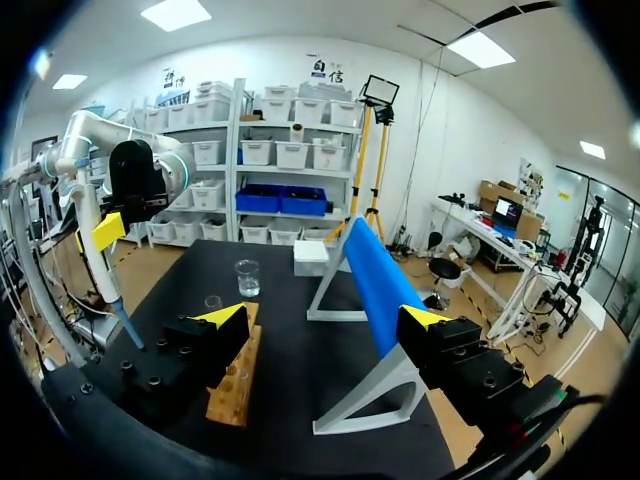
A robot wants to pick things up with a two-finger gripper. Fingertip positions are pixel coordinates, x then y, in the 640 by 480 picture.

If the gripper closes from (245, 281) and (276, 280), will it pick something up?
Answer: No

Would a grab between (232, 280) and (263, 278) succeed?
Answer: Yes

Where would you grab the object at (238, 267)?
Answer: [[232, 276], [263, 274]]

